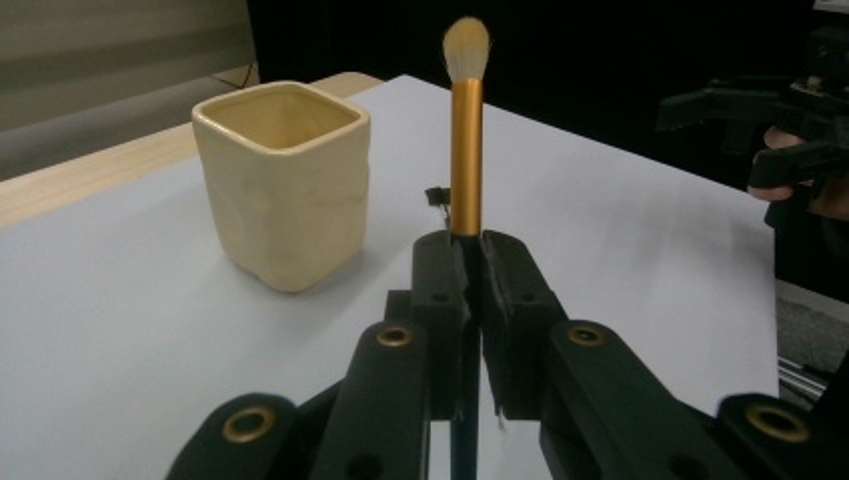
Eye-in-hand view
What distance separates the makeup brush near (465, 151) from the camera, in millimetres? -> 90 millimetres
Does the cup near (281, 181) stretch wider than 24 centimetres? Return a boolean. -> False
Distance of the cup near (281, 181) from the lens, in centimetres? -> 22.7 centimetres
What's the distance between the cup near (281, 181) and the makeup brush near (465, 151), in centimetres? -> 16.1 centimetres
